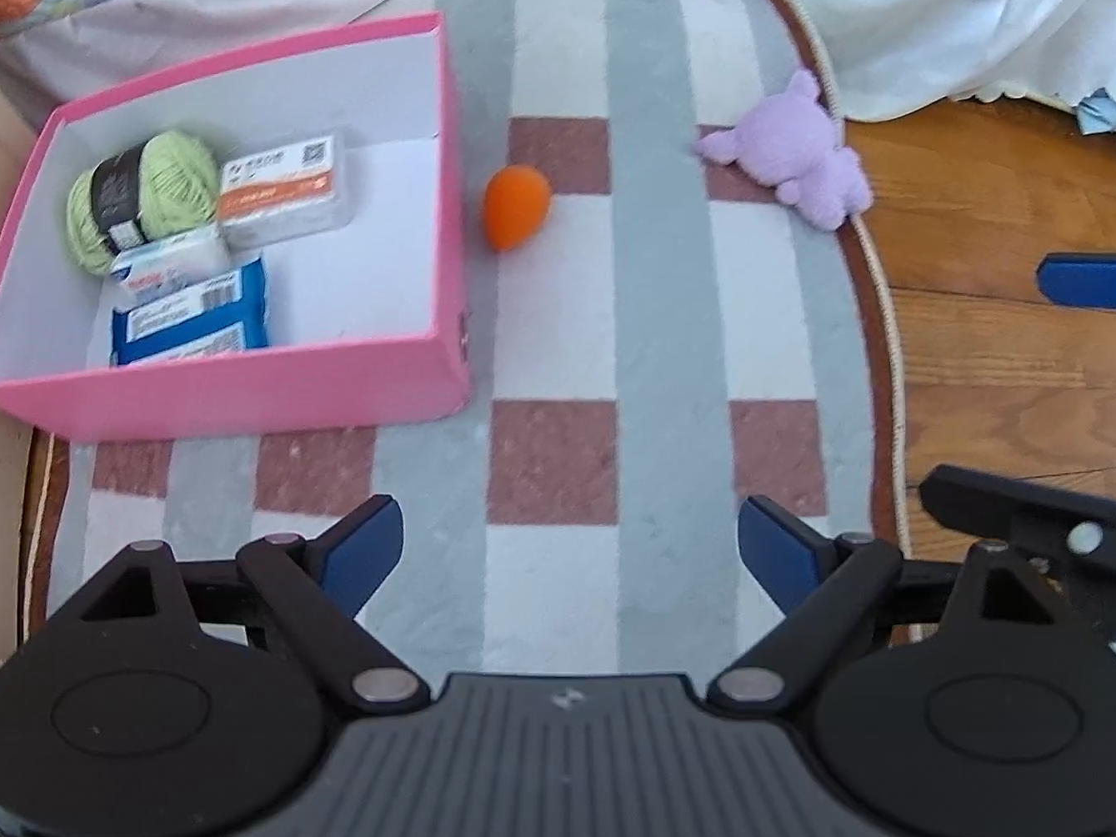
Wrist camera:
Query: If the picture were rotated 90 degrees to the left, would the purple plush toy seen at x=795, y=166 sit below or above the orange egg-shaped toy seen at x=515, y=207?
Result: above
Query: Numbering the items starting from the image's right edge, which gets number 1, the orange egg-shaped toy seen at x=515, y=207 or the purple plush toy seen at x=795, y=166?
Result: the purple plush toy
